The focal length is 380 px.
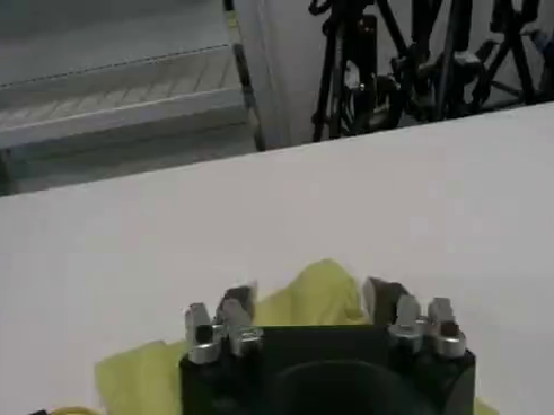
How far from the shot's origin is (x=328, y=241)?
0.863ft

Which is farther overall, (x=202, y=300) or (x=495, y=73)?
(x=495, y=73)

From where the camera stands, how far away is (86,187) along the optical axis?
0.403 metres

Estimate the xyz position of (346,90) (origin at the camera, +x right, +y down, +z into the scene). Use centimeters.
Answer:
(16.4, -27.2, 86.9)

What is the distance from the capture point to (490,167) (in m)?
0.297

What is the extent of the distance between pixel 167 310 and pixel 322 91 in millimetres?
972

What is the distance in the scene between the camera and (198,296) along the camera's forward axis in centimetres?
24.7

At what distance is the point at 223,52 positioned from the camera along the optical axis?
1.019 meters

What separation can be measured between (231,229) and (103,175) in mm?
1090

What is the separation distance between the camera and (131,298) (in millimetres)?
258

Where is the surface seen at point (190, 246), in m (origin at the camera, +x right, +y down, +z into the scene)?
(-0.065, 0.030, 0.290)

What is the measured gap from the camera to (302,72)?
4.035 feet

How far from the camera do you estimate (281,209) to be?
306 millimetres

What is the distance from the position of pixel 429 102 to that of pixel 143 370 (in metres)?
0.907

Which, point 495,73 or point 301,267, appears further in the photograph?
point 495,73

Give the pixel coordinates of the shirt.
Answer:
(313, 282)

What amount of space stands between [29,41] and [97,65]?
0.176m

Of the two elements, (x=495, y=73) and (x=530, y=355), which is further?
(x=495, y=73)
